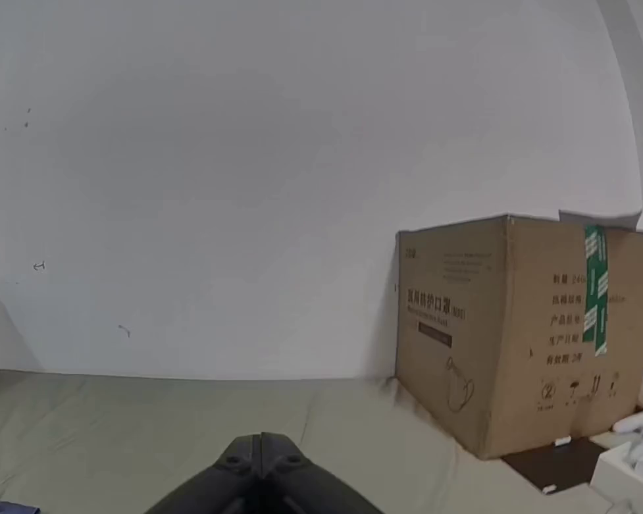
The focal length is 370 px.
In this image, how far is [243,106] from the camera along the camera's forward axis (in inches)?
46.91

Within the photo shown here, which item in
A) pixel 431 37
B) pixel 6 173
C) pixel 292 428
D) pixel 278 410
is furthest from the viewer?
pixel 431 37

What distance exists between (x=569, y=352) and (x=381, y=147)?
0.881m

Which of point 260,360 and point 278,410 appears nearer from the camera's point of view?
point 278,410

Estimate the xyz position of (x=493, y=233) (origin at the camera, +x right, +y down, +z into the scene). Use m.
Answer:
(0.352, -0.051, 0.717)

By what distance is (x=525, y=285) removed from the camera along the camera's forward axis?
2.207 ft

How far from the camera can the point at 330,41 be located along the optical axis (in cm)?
124.8

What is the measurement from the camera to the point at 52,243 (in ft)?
3.506

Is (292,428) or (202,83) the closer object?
(292,428)

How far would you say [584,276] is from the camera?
0.695 meters

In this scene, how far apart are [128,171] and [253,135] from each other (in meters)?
0.440

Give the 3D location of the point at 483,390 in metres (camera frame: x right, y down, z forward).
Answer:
(0.348, 0.269, 0.712)

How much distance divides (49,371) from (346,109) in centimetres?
142.8

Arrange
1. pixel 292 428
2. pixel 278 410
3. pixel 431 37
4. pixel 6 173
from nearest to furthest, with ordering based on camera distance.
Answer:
pixel 292 428, pixel 278 410, pixel 6 173, pixel 431 37

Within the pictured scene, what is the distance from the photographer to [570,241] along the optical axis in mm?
690

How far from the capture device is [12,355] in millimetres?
1029

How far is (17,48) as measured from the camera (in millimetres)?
1025

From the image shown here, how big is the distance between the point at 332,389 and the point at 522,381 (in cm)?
59.3

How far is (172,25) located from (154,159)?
1.778 feet

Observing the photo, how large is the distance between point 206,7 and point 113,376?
139.4 cm

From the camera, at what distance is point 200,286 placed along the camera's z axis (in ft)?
3.816

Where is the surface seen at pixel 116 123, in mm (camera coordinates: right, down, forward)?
(-692, -481, 1112)

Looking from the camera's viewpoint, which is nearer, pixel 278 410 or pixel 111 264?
pixel 278 410
